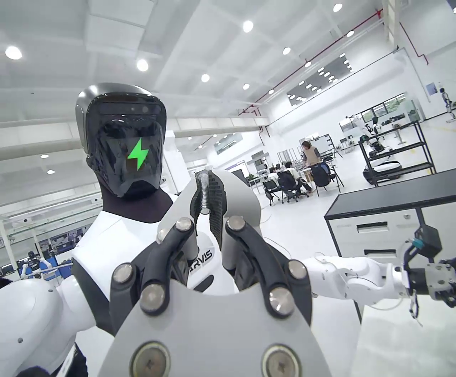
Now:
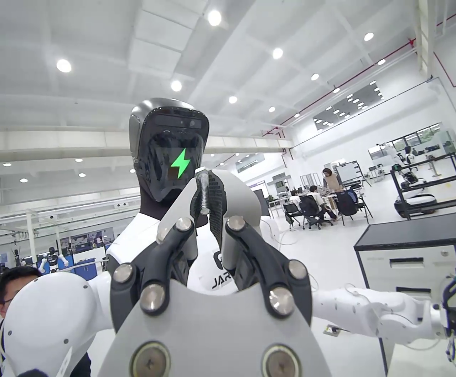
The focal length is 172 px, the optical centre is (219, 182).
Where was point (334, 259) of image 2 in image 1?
[312, 228]
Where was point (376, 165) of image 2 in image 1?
[346, 137]
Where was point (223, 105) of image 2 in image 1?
[195, 85]
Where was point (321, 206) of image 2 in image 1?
[297, 180]
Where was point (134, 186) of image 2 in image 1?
hidden
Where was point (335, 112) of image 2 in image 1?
[307, 87]
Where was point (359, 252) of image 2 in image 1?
[329, 221]
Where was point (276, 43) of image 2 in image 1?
[246, 15]
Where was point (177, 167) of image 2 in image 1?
[135, 159]
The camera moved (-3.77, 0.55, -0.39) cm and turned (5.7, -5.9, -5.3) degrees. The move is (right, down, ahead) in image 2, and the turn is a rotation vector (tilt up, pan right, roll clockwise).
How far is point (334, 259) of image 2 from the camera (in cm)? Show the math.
In image 1: (312, 228)
Lens distortion: too large to triangulate
Depth ≈ 239.8 cm
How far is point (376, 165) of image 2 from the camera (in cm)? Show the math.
In image 1: (346, 137)
Lens distortion: too large to triangulate
Depth ≈ 390.7 cm
